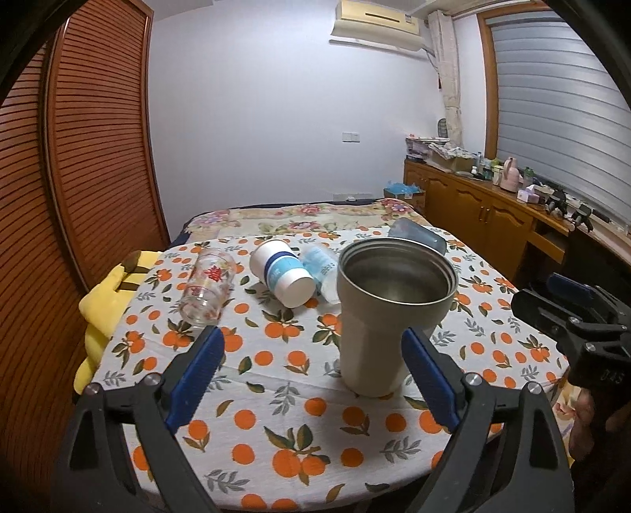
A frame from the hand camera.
The real-world distance between point (509, 167) and the floral bedspread at (308, 217) is approximately 141.0 centimetres.
The z-distance from the camera to the floral bedspread at (308, 217) is 134.5 centimetres.
Of the pair the beige steel tumbler at (379, 316) and the orange-print tablecloth at (276, 426), the one farther out is the orange-print tablecloth.
Subtracting the depth of the cluttered wooden sideboard at (493, 201) from that of point (238, 191) gives 91.3 centimetres.
The distance of the orange-print tablecloth at (276, 426) from point (467, 385) is about 17.8 centimetres.
From the viewpoint of this photo, point (275, 95) is 172.7 centimetres away.
The distance between the lens and point (339, 382) is 22.2 centimetres.
The picture puts point (139, 288) at a depth of 34.3 centimetres.
